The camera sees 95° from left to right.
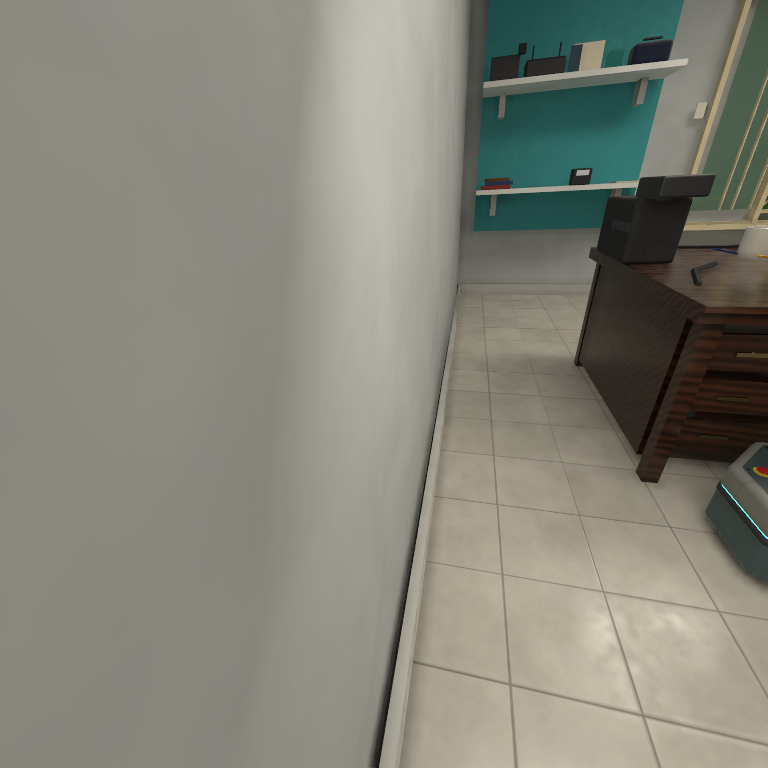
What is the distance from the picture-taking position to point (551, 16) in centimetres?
292.3

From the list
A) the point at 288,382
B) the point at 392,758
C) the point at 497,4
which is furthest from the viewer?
the point at 497,4

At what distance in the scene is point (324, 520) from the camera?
1.213 feet

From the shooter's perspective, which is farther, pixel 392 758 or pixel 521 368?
pixel 521 368

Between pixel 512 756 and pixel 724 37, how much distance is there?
191.38 inches

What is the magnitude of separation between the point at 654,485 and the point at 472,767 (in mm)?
1223

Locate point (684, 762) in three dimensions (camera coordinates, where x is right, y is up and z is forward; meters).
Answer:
(0.651, -0.820, 0.764)

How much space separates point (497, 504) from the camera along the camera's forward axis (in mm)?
1408

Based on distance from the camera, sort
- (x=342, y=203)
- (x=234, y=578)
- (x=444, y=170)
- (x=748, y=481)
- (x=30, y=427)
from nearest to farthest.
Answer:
(x=30, y=427) < (x=234, y=578) < (x=342, y=203) < (x=748, y=481) < (x=444, y=170)

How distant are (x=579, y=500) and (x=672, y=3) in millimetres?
3965

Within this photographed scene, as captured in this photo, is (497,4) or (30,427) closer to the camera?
(30,427)

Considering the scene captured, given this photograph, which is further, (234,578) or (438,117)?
(438,117)

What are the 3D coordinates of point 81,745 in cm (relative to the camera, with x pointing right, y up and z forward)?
(-11.4, -13.6, 13.3)

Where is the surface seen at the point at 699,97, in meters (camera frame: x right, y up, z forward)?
(2.728, 2.477, 3.049)

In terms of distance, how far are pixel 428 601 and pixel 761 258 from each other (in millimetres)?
2124

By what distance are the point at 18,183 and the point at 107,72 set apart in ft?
0.191

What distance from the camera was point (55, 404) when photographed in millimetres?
117

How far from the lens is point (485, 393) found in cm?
217.0

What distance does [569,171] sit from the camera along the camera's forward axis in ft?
11.101

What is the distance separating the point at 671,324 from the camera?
135.1 cm

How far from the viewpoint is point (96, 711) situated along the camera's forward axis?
0.138 m

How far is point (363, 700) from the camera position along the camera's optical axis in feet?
2.004

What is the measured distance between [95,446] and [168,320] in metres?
0.060
